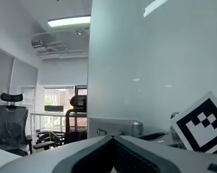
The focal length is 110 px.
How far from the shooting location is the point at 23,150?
1.100m

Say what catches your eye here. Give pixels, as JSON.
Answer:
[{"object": "door", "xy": [183, 45]}]

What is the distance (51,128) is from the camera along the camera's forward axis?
380.6 cm

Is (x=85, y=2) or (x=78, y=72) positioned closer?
(x=85, y=2)

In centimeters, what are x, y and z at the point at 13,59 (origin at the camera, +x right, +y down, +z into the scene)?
(-299.4, -83.3, 270.8)

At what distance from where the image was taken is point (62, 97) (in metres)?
4.279

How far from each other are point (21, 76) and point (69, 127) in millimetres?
3198

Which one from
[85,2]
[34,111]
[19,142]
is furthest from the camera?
[34,111]

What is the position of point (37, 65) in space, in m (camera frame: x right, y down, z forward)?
(-2.942, -0.873, 3.979)

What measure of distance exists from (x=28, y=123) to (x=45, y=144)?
3135mm

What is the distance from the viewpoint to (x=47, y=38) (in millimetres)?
3983

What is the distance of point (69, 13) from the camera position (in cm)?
295.0

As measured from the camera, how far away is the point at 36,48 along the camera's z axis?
3761 millimetres

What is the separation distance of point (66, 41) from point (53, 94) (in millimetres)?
2314

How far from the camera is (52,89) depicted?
14.130ft

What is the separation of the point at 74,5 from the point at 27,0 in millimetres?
1442

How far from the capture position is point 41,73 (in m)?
4.236

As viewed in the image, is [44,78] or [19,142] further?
[44,78]
